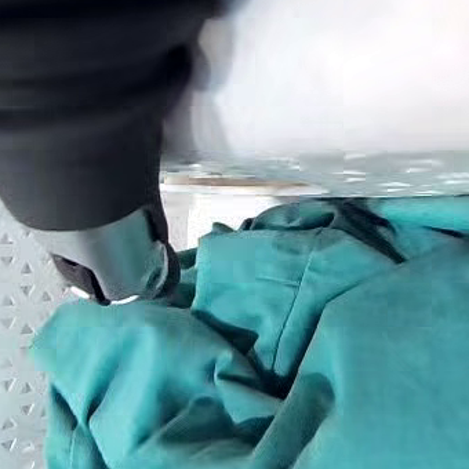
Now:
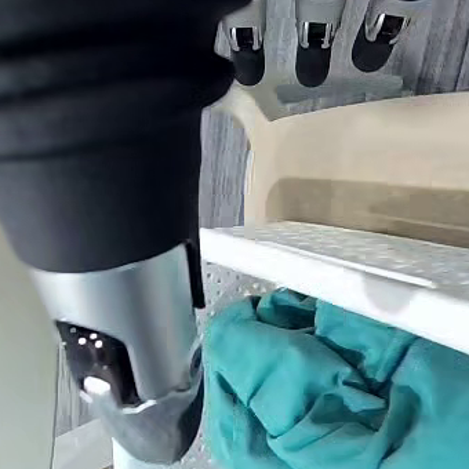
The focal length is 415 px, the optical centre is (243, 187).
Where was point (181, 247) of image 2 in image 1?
on the gripper
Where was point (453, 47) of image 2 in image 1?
hidden
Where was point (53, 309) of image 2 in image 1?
on the gripper
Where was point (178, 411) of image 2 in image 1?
on the gripper
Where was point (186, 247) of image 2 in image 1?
on the gripper
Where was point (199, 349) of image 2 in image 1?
on the gripper
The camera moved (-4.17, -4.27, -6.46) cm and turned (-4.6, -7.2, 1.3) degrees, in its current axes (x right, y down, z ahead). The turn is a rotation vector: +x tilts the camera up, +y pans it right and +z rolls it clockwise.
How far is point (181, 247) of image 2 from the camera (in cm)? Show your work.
Same point in image 1: it moves with the camera, so can't triangulate
Depth: about 6.6 cm
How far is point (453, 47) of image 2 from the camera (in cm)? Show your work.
Same point in image 1: hidden, so can't triangulate
Depth: about 58.4 cm
